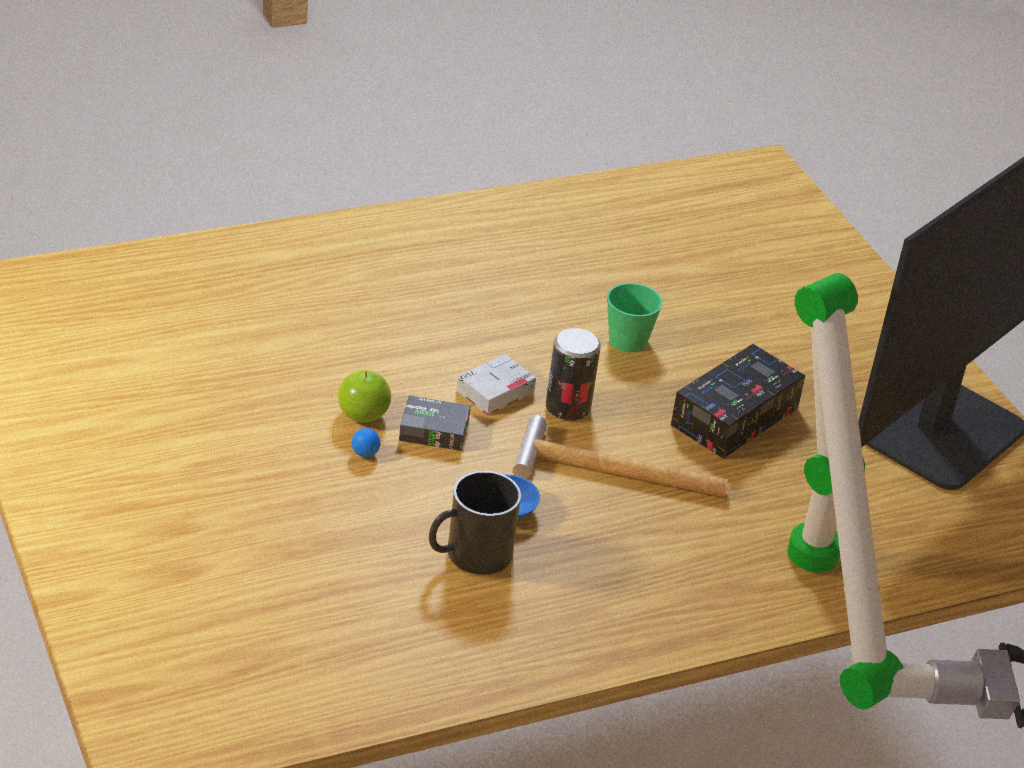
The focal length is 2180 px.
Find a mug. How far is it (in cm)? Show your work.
Pixel: (480, 523)
Opposite edges: (467, 571), (480, 471)
Apparent size = √((480 − 467)² + (571 − 471)²) = 101 px
Real size ≈ 13.0 cm
Depth = focal length × real size / apparent size = 2180 × 13.0 / 101 = 280.6 cm
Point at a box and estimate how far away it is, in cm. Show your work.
Pixel: (434, 423)
Opposite edges: (402, 417), (466, 428)
Apparent size = √((466 − 402)² + (428 − 417)²) = 65 px
Real size ≈ 9.0 cm
Depth = focal length × real size / apparent size = 2180 × 9.0 / 65 = 301.8 cm
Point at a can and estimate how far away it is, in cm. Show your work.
Pixel: (572, 374)
Opposite edges: (565, 420), (579, 329)
Apparent size = √((579 − 565)² + (420 − 329)²) = 92 px
Real size ≈ 13.3 cm
Depth = focal length × real size / apparent size = 2180 × 13.3 / 92 = 315.2 cm
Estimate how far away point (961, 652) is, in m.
4.075
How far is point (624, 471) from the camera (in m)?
3.009
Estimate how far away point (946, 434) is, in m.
3.152
